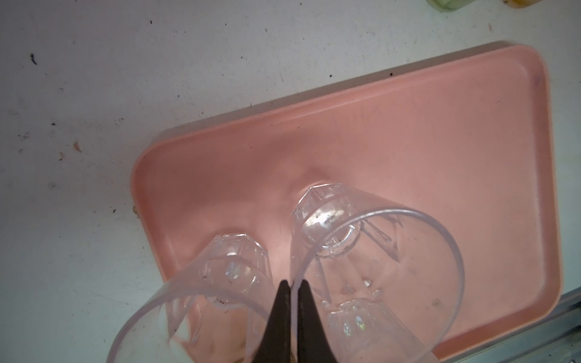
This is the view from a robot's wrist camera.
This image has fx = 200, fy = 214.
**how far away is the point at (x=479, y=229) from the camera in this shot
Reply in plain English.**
The point at (x=479, y=229) appears at a camera distance of 21.2 centimeters.

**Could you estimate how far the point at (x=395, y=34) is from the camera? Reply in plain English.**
The distance between the lens and the point at (x=395, y=34) is 18.3 centimeters.

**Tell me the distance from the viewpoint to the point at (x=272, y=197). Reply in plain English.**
From the viewpoint of this photo, the point at (x=272, y=197) is 18.2 centimeters away.

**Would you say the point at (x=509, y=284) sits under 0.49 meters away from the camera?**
yes

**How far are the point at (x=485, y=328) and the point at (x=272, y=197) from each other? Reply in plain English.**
As the crow flies, the point at (x=485, y=328) to the point at (x=272, y=197) is 27.3 centimeters.

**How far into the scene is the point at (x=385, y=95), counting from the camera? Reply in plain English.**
Seen from the camera, the point at (x=385, y=95) lies at a depth of 18.4 centimeters.

